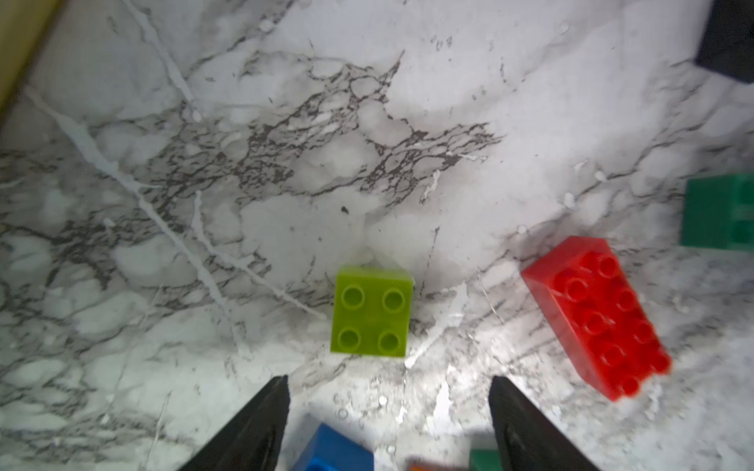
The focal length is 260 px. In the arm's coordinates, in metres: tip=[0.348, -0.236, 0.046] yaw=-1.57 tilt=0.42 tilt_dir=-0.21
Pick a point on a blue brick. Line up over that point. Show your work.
Blue brick: pixel (331, 453)
Going straight down, the gripper lands at: (380, 353)
Offset right in the image ≈ -0.022 m
Offset up in the image ≈ -0.038 m
Image right, in the arm's axes = (cos(yaw), sin(yaw)) = (cos(-1.57), sin(-1.57)) = (0.001, -1.000)
Image up, in the arm's axes = (-sin(yaw), cos(yaw)) = (1.000, 0.001)
Move = offset right * image right + offset up * image up = -0.022 * (0.001, -1.000) + (-0.038) * (1.000, 0.001) = (-0.038, 0.022) m
Goal = tip + move = (0.348, -0.236) + (-0.038, 0.022) = (0.310, -0.214) m
Length of the move = sqrt((-0.038)^2 + 0.022^2) = 0.044 m
Lined up to begin with (within 0.02 m)? 0.044 >= 0.02, so no
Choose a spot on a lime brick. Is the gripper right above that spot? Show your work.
Lime brick: pixel (373, 293)
Going straight down, the gripper lands at: (380, 353)
Offset right in the image ≈ -0.004 m
Offset up in the image ≈ 0.030 m
Image right, in the arm's axes = (cos(yaw), sin(yaw)) = (cos(-1.57), sin(-1.57)) = (0.001, -1.000)
Image up, in the arm's axes = (-sin(yaw), cos(yaw)) = (1.000, 0.001)
Move = offset right * image right + offset up * image up = -0.004 * (0.001, -1.000) + 0.030 * (1.000, 0.001) = (0.030, 0.004) m
Goal = tip + move = (0.348, -0.236) + (0.030, 0.004) = (0.378, -0.232) m
Length of the move = sqrt(0.030^2 + 0.004^2) = 0.030 m
Lined up (within 0.02 m)? 0.030 >= 0.02, so no
